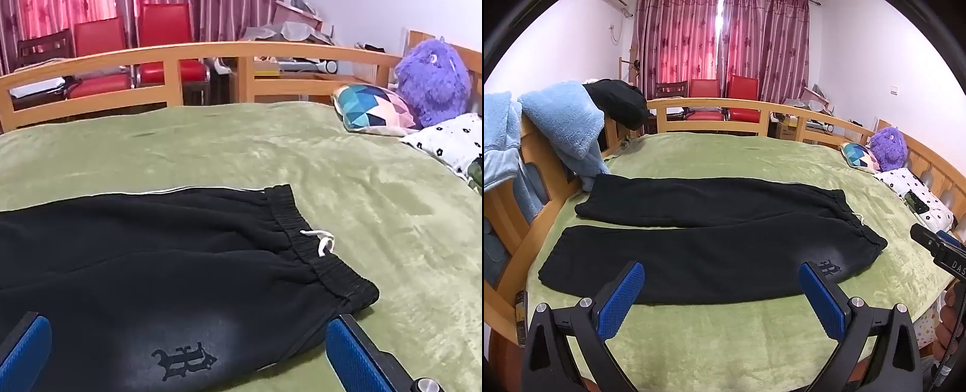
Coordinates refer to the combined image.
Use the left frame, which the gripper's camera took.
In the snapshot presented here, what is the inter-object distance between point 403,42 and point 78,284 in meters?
1.741

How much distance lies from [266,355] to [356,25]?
2036mm

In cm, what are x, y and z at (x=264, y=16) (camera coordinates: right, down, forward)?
(23.8, -144.0, 232.5)

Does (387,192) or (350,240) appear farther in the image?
(387,192)

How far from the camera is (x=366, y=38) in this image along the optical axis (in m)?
1.693

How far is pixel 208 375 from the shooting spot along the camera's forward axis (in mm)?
309

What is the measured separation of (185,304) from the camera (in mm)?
394

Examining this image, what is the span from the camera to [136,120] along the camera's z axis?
1.027 m

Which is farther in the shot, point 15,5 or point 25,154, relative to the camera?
point 15,5

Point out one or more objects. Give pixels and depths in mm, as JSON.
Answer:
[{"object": "geometric pillow", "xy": [374, 110], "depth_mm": 1058}, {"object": "white drawstring", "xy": [325, 241], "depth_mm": 501}, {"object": "dark emblem", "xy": [185, 362], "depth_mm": 327}]

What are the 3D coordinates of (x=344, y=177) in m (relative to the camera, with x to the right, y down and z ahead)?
(0.249, -0.046, 0.750)

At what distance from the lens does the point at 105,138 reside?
917 mm

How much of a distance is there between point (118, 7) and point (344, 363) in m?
2.467

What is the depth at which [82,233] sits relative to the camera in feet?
1.715

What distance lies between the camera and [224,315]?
1.276 feet

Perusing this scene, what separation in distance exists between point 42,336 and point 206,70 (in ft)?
6.395

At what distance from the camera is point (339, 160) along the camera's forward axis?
0.836m
